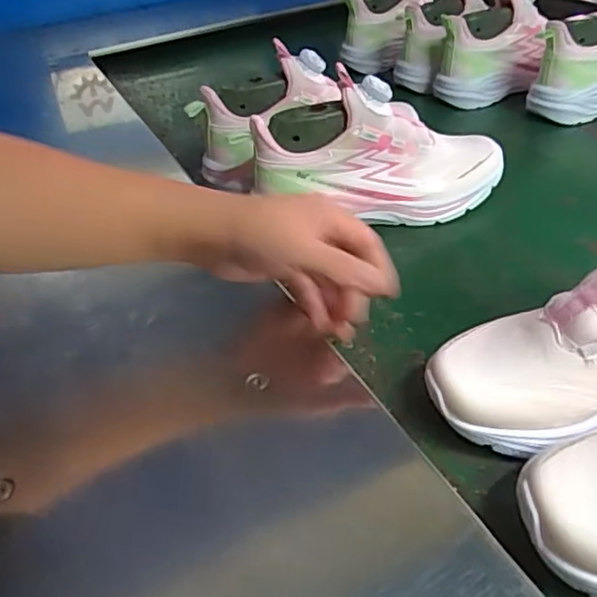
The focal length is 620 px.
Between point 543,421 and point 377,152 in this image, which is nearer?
point 543,421

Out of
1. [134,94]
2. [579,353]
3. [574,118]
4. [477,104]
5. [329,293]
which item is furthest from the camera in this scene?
[134,94]

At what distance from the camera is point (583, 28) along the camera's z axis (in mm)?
690

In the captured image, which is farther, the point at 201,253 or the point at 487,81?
the point at 487,81

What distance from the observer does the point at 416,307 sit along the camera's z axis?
1.615 ft

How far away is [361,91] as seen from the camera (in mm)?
529

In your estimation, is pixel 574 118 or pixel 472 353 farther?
pixel 574 118

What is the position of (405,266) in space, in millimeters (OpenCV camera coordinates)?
(101, -32, 582)

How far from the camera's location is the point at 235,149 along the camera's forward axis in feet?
2.005

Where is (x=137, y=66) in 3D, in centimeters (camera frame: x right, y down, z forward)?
(-28.2, -41.0, 105.9)

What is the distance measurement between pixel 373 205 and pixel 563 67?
0.341m

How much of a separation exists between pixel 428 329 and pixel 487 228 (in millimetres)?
177

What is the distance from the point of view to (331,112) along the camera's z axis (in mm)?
530

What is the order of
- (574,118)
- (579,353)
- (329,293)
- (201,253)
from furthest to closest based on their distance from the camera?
(574,118), (329,293), (201,253), (579,353)

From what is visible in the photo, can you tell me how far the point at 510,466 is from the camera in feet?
1.233

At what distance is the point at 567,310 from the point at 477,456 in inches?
4.04

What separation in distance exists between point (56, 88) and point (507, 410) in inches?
45.64

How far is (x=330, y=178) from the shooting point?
542 mm

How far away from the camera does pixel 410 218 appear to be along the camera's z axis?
57.3 centimetres

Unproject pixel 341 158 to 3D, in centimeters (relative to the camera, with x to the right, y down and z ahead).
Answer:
(3.9, -12.4, 53.5)

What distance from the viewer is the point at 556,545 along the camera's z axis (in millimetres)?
305

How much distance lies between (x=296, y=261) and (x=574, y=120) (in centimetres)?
51.0

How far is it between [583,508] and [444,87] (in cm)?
61.7
